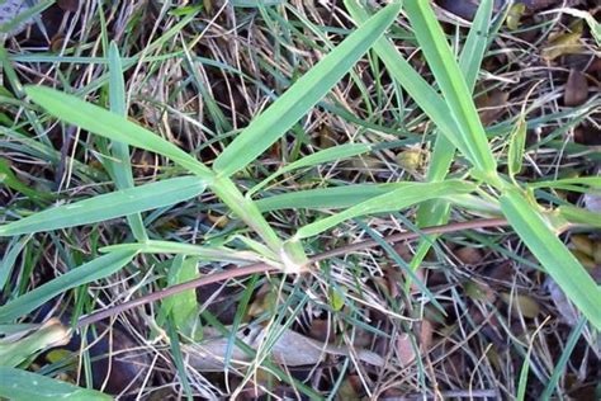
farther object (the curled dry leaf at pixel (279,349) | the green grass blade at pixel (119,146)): The curled dry leaf.
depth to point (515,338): 55.6 cm.
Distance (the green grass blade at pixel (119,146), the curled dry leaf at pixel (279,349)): 14.1 cm.
